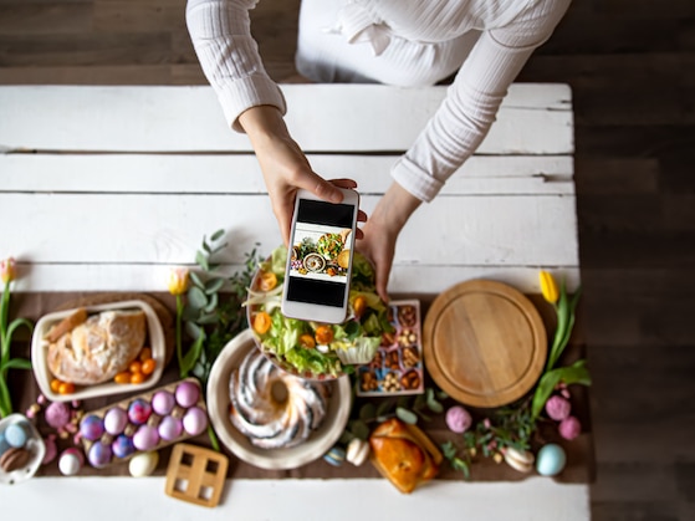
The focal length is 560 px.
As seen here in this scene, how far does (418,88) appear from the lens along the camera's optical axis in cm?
128

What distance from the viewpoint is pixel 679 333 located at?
5.58 ft

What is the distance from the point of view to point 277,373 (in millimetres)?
1139

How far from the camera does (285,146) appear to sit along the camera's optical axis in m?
0.80

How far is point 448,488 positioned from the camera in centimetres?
117

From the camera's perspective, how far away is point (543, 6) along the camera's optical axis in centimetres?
76

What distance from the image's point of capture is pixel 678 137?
1.79 meters

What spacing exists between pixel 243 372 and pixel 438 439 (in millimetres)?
430

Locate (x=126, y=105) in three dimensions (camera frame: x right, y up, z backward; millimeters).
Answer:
(-507, 356, -1290)

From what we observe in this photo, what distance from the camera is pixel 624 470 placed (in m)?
1.65

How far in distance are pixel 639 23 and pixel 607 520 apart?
1550 mm

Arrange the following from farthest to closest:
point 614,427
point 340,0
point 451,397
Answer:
point 614,427, point 451,397, point 340,0

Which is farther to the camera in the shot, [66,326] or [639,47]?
[639,47]

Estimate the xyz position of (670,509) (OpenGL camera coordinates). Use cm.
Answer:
(94, -72, -164)

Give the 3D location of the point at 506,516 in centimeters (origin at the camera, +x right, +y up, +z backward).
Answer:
(33, -53, -117)

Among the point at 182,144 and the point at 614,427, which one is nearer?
the point at 182,144

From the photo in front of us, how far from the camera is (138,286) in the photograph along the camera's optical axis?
1.24 m

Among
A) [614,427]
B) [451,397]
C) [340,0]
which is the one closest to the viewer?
[340,0]

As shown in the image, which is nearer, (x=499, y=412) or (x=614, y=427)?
(x=499, y=412)

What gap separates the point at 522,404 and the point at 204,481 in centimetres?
68

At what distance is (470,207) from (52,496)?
1080 millimetres

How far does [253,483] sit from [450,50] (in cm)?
95

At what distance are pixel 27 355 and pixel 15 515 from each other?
33 centimetres
